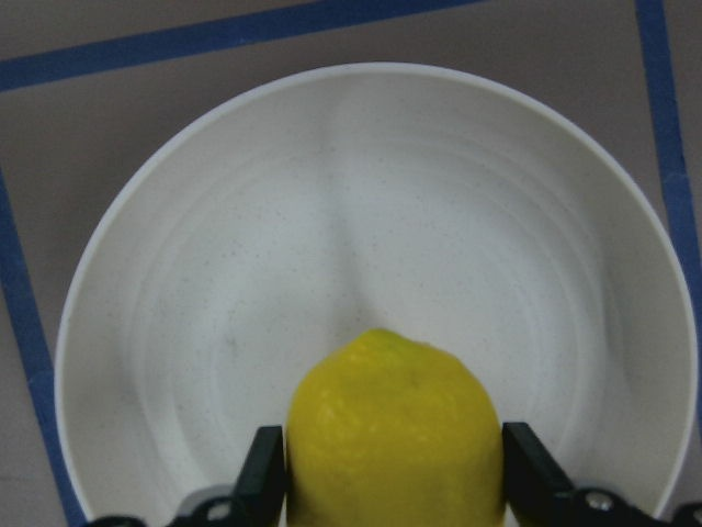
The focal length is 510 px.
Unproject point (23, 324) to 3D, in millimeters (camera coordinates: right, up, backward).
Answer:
(-115, -21, -177)

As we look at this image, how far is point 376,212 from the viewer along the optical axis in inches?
6.86

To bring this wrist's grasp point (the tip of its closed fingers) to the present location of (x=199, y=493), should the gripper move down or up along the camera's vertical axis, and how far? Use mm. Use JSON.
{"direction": "down", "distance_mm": 21}

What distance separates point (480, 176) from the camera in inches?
6.74

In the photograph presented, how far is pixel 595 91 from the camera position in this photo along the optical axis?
177 mm

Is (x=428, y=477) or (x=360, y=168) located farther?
(x=360, y=168)

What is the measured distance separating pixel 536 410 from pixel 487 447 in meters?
0.05

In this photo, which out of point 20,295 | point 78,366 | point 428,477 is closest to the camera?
point 428,477

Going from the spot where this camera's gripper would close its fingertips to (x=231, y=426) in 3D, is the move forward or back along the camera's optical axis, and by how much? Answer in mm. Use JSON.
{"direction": "forward", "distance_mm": 19}

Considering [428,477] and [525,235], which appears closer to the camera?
[428,477]

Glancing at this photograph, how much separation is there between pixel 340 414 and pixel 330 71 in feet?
0.32

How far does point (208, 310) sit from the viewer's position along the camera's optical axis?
174 millimetres

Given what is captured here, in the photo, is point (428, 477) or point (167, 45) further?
point (167, 45)

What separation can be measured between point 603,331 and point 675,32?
0.11m

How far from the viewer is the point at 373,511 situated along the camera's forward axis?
12.8 cm

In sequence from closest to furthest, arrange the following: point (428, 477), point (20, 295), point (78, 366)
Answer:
point (428, 477) < point (78, 366) < point (20, 295)

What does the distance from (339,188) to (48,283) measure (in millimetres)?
106

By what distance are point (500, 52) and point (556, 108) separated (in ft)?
0.09

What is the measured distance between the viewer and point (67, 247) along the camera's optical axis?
6.89 inches

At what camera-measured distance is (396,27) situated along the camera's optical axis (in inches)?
6.75

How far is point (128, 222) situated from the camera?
5.98 inches

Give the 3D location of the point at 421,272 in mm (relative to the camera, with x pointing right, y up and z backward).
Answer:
(24, -3, -178)

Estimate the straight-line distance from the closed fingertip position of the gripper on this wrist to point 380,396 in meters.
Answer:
0.03

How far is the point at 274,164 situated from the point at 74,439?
0.347 ft

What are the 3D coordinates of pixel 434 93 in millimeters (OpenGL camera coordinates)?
(25, 52, -155)

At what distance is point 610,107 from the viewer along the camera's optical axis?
0.18 metres

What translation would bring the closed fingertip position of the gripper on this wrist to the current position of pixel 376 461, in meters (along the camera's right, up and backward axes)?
(-0.006, 0.007, 0.029)
